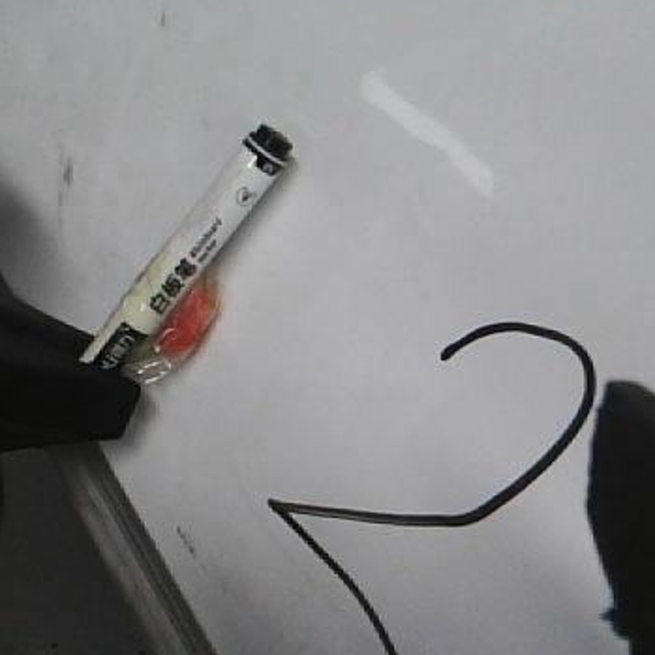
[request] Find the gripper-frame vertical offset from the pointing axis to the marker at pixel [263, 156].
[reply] down by 2.1 centimeters
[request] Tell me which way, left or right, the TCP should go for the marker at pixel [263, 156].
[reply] left
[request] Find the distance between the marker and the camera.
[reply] 30.0 centimeters
